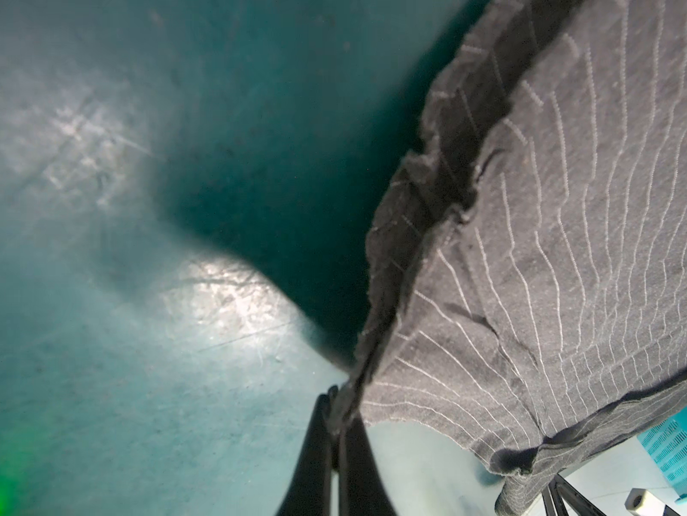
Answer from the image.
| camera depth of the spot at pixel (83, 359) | 8.1 centimetres |
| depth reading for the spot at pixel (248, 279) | 8.6 centimetres |
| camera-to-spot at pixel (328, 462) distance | 7.1 centimetres |
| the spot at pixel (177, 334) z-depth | 8.8 centimetres |
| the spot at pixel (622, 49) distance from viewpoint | 7.0 centimetres |
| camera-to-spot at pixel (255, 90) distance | 6.0 centimetres |
